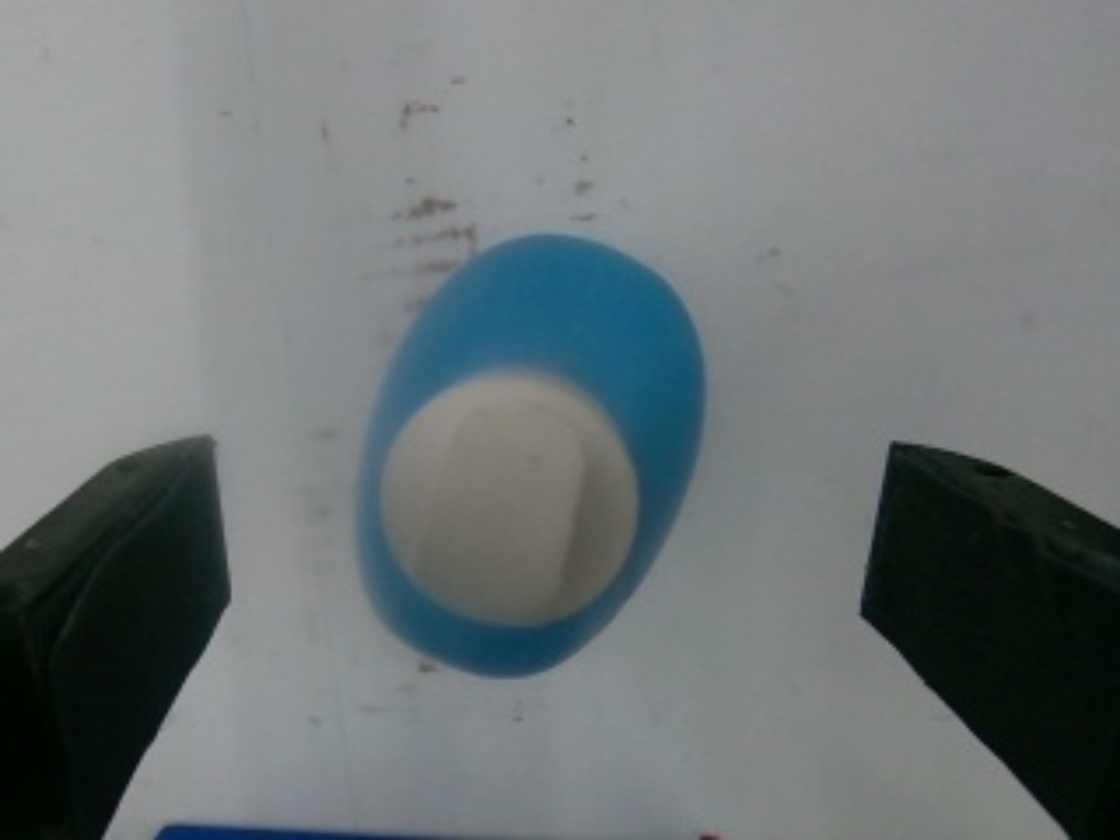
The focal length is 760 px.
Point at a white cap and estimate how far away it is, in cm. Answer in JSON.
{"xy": [509, 474], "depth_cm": 8.4}
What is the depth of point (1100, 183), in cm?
24.2
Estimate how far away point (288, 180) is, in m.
0.284
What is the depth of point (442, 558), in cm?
9.1
